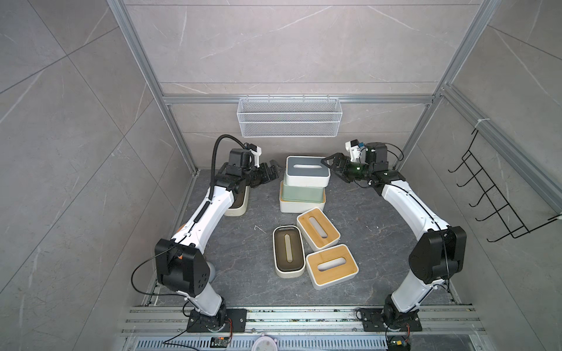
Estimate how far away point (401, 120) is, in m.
1.04
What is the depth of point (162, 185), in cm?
95.5
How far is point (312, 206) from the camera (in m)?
1.00
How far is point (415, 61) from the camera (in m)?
0.84
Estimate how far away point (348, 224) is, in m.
1.00
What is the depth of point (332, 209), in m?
1.06
